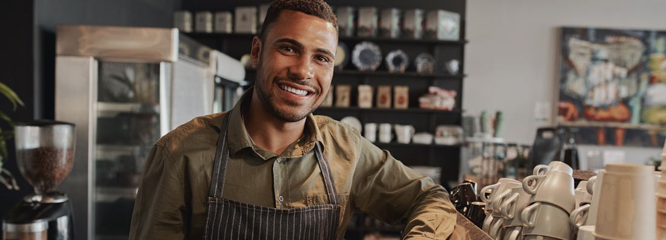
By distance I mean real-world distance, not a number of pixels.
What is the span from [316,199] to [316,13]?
1.83 feet

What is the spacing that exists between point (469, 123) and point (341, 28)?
5.49 feet

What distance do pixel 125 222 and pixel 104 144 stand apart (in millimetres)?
510

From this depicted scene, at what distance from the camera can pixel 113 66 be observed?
3041 millimetres

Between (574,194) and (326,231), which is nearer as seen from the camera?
(574,194)

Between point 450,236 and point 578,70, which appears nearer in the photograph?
point 450,236

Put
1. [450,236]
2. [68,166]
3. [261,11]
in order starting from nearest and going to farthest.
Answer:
1. [450,236]
2. [68,166]
3. [261,11]

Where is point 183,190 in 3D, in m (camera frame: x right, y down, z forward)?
(-0.41, 0.19, 1.50)

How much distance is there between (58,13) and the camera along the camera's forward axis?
3.11 meters

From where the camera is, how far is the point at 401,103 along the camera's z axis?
5645 millimetres

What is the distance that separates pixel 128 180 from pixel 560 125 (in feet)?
15.8

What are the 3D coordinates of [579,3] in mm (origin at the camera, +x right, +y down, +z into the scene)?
(2781, -1309, 6117)

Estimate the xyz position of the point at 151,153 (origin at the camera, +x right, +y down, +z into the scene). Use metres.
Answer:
(-0.51, 0.09, 1.54)

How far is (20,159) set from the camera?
232 centimetres

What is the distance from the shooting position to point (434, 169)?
5.53 metres

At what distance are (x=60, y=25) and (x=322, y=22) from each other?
6.61ft

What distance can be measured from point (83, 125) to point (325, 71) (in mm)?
1936

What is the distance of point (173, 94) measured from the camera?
122 inches

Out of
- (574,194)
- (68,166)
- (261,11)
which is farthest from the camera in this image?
(261,11)

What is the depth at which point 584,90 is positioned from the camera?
6.14 m

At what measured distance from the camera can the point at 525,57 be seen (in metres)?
6.13

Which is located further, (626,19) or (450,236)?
(626,19)

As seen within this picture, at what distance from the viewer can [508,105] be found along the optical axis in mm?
6152
